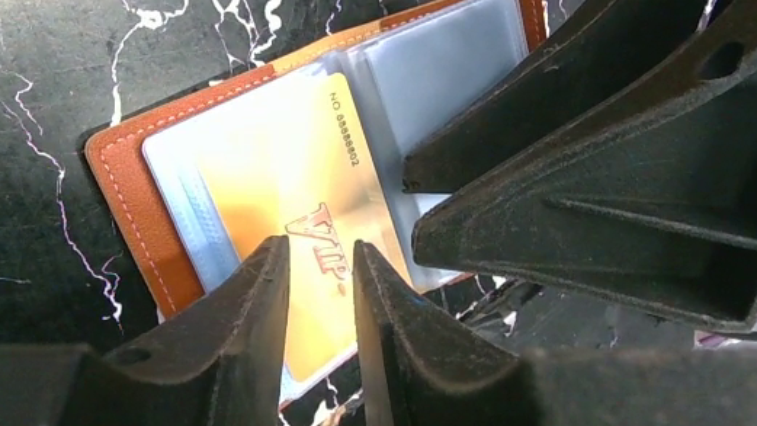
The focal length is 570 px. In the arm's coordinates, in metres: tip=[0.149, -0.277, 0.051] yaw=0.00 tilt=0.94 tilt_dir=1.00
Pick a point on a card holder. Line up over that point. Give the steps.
Card holder: pixel (134, 195)
Spot straight below the gripper: (251, 230)
Error right in the picture ≈ -0.038 m
Error up in the picture ≈ 0.014 m
Picture right, in the arm's axes = (cos(yaw), sin(yaw)) = (cos(0.00), sin(0.00)) = (1.000, 0.000)
Picture up, in the arm's axes = (-sin(yaw), cos(yaw)) = (0.000, 1.000)
Move = error right × picture right + error up × picture up = -0.038 × (1.000, 0.000) + 0.014 × (0.000, 1.000) = (-0.038, 0.014) m
Target = tip + move = (0.149, -0.277) + (-0.038, 0.014) = (0.111, -0.263) m
Length of the move = √((-0.038)² + 0.014²) = 0.040 m
Lined up before moving (within 0.02 m)? 0.040 ≥ 0.02, so no
